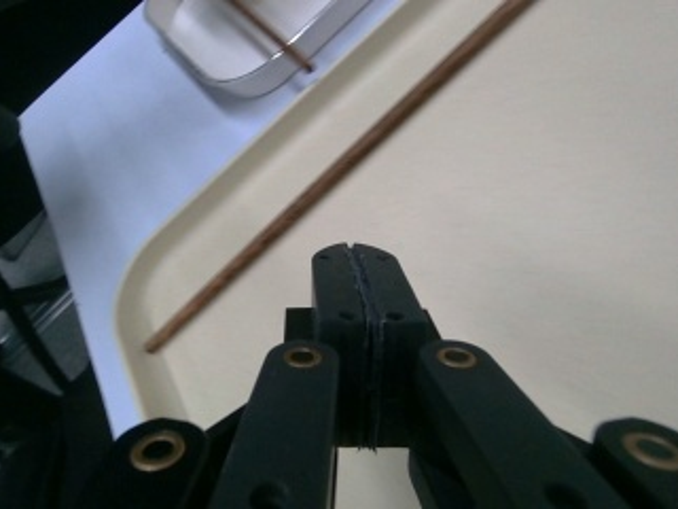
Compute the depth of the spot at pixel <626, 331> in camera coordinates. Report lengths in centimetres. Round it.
Approx. 12 centimetres

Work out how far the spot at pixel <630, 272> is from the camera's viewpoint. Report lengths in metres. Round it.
Approx. 0.13 metres

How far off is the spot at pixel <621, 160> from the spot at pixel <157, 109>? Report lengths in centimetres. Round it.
Approx. 23 centimetres

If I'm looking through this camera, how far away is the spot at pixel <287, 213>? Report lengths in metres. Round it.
Approx. 0.18 metres

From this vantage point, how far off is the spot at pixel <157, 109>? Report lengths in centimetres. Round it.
Approx. 26 centimetres

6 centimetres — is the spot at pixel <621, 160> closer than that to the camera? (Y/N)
N

